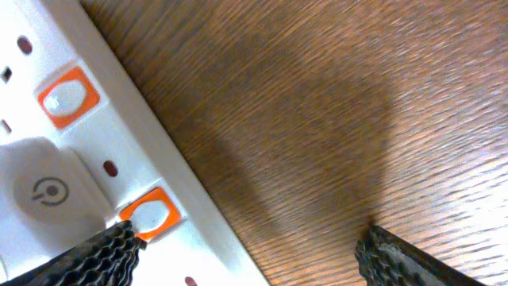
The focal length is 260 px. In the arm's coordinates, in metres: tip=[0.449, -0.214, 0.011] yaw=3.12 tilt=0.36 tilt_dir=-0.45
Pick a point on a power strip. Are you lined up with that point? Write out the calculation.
Power strip: pixel (53, 47)
Spot straight below the gripper: (263, 214)
Gap right in the image ≈ -0.074 m
Gap up in the image ≈ 0.066 m
Image right, in the arm's axes = (cos(yaw), sin(yaw)) = (cos(3.12), sin(3.12)) = (-1.000, 0.022)
Image up, in the arm's axes = (-sin(yaw), cos(yaw)) = (-0.022, -1.000)
Move = gap right × image right + gap up × image up = -0.074 × (-1.000, 0.022) + 0.066 × (-0.022, -1.000) = (0.073, -0.068) m
New position = tip + move = (0.449, -0.214) + (0.073, -0.068) = (0.522, -0.282) m
Length of the move = √(0.073² + (-0.068)²) = 0.100 m
Lined up (within 0.02 m)? 0.100 ≥ 0.02, so no
